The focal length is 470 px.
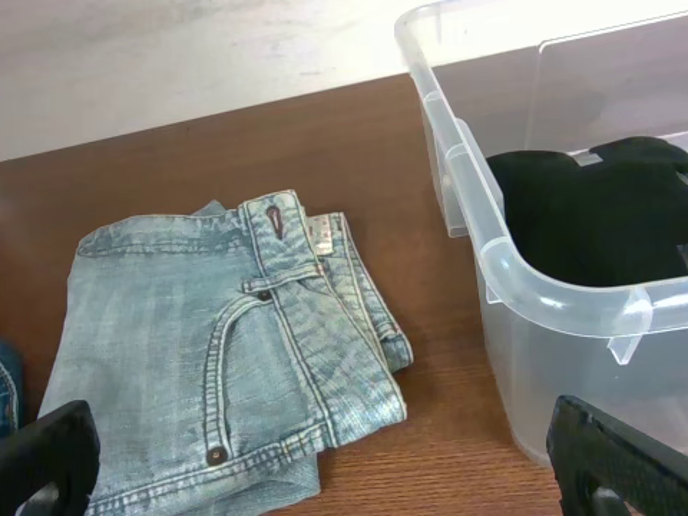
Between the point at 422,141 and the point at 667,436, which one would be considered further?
the point at 422,141

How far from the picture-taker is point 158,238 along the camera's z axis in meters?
0.331

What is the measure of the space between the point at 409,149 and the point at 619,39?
0.607 ft

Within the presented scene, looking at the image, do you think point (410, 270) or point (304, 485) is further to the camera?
point (410, 270)

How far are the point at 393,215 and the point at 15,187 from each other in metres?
0.499

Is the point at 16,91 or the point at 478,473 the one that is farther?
the point at 16,91

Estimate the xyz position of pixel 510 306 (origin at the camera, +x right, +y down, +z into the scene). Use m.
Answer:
(0.046, 0.013, 0.130)

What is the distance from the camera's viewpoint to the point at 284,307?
28.6cm

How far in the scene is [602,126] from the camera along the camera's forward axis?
14.44 inches

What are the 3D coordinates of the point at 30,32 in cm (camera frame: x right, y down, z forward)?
(-37.3, -26.9, 53.6)

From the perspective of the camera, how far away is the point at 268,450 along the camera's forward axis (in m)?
0.213

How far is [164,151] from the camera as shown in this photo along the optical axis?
55.7 centimetres

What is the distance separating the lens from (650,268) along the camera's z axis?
207 millimetres

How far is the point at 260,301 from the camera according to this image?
0.291 m

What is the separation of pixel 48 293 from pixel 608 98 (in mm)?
478

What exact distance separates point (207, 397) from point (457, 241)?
204 mm

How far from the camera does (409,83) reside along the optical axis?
0.560 metres
